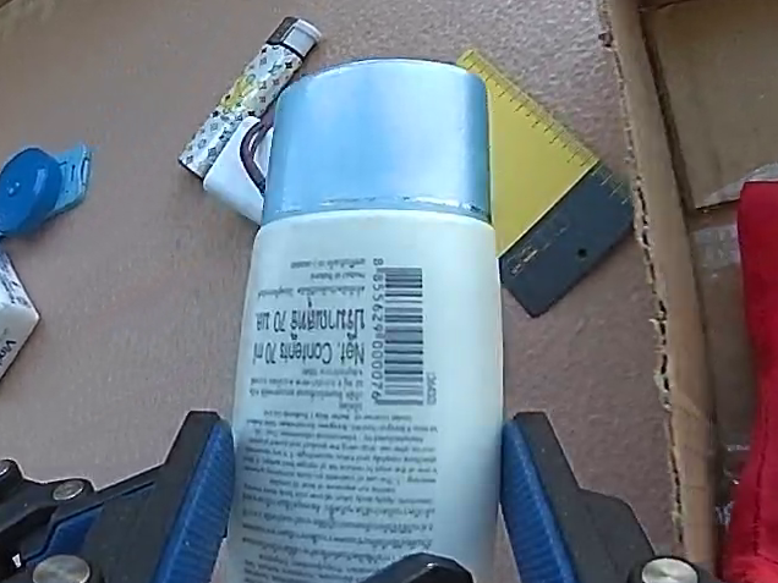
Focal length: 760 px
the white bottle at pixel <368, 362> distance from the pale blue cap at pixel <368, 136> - 4 centimeters
